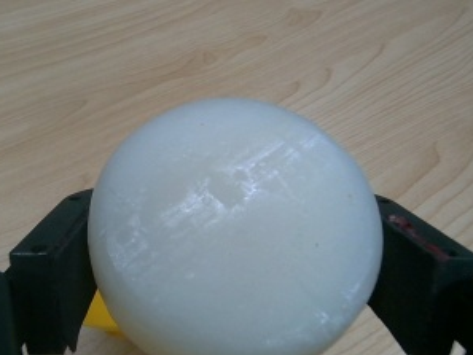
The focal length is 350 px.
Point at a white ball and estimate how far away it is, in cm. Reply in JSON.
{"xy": [234, 226], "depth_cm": 6.8}
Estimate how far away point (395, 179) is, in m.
0.232
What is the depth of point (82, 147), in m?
0.233
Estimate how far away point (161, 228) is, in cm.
6.9
